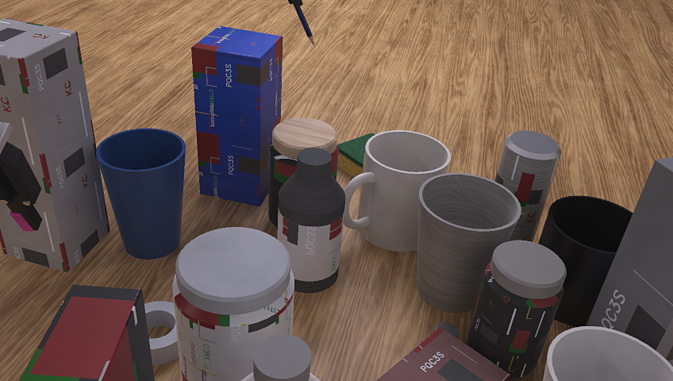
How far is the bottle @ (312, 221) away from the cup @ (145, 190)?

0.153 m

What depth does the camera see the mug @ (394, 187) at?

0.608 m

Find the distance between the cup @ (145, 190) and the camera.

0.556 m

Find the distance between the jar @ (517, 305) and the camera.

0.471 m

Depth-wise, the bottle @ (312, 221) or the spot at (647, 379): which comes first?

the spot at (647, 379)

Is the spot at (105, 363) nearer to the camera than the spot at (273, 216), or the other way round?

the spot at (105, 363)

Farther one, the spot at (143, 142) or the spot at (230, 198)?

the spot at (230, 198)

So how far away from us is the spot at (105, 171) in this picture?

0.552 m

